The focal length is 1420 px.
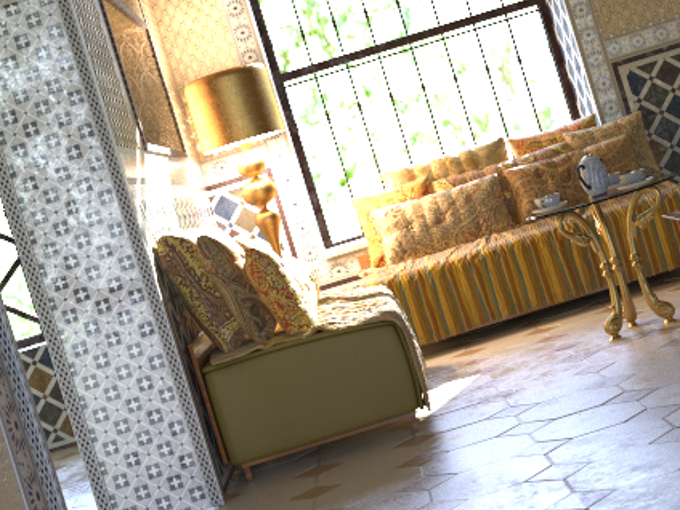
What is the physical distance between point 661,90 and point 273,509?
6950mm

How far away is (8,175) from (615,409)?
3628 mm

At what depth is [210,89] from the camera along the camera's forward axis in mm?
11971

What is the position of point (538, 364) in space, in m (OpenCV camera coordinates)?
(1.36, 0.75, 9.78)

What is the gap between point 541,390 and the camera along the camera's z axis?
8.77 m

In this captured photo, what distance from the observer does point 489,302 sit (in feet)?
38.8

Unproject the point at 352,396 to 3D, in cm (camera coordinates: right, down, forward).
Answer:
(7, 85, 855)

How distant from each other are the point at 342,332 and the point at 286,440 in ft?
2.39

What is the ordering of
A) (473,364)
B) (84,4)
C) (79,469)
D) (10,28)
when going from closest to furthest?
(10,28), (84,4), (473,364), (79,469)

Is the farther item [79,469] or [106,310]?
[79,469]

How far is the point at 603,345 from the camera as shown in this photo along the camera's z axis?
31.9ft

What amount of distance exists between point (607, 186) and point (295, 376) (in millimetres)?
2803

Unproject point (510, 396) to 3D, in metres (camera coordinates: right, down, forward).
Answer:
(1.07, 0.88, 8.88)

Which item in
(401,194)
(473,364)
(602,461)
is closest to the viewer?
(602,461)

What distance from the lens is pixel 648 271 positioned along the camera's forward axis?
11.8m

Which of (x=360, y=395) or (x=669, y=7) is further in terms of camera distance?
(x=669, y=7)

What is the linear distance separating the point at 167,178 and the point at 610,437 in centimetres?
452

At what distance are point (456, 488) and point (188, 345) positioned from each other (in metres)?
2.30

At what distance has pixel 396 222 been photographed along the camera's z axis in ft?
40.6

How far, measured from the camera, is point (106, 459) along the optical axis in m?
8.21

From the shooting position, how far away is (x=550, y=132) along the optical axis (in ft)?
42.5

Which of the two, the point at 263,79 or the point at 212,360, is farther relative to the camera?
the point at 263,79

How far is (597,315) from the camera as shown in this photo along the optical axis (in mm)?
11276
